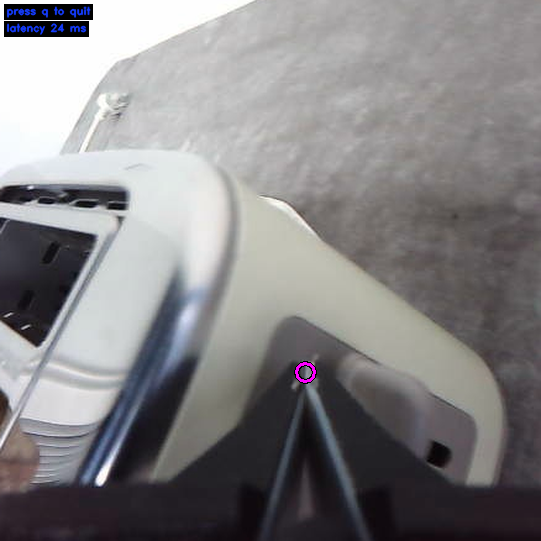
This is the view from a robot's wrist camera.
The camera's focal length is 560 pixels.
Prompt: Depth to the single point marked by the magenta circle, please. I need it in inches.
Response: approx. 5 inches

